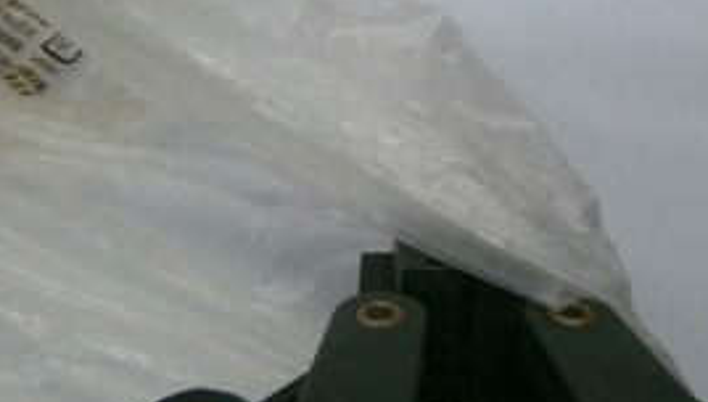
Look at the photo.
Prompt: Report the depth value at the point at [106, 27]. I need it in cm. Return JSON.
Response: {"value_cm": 16.0}

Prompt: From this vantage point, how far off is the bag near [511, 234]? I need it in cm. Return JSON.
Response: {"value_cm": 8.9}

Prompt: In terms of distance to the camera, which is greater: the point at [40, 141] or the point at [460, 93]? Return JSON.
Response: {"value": "point at [40, 141]"}

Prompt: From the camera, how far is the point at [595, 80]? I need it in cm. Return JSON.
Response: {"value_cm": 13.8}

